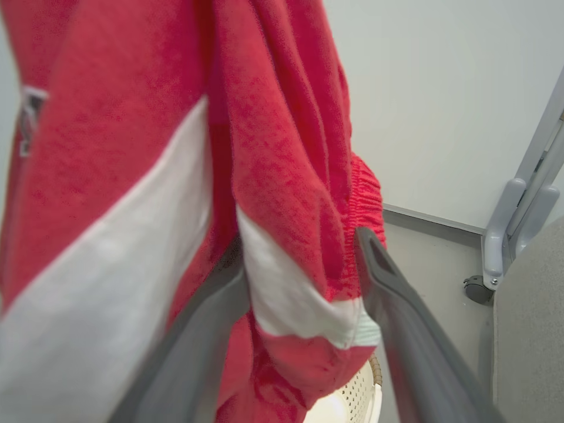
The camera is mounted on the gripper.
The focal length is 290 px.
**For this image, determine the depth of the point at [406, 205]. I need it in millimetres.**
810 mm

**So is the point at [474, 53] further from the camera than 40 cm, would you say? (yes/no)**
yes

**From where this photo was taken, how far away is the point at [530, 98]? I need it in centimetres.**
55.7 cm

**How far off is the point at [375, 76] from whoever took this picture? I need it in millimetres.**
684 mm

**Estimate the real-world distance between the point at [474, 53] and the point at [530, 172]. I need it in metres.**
0.295 m

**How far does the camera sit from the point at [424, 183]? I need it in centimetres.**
75.3 cm

